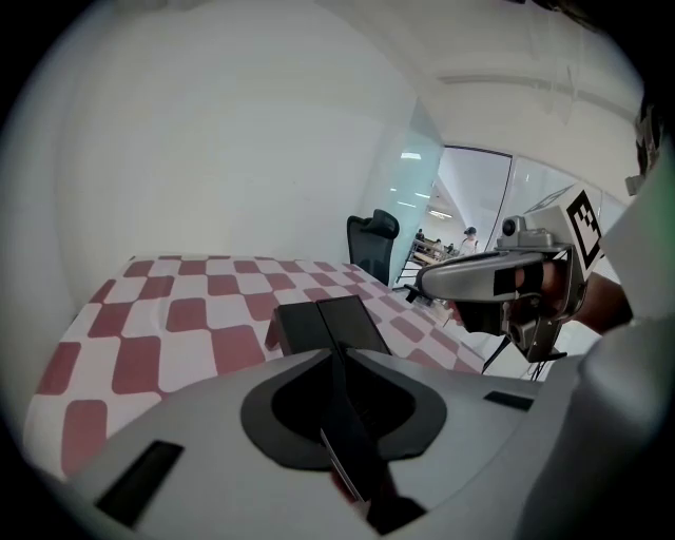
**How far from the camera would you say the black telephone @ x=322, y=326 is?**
Roughly 16.0 centimetres from the viewpoint.

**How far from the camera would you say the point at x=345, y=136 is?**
Roughly 96.0 centimetres from the viewpoint.

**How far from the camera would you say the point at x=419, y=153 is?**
Roughly 139.9 centimetres from the viewpoint.

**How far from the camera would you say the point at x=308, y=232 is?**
Roughly 118.5 centimetres from the viewpoint.

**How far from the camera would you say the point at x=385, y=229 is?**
Roughly 111.1 centimetres from the viewpoint.

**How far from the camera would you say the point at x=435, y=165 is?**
Roughly 162.1 centimetres from the viewpoint.

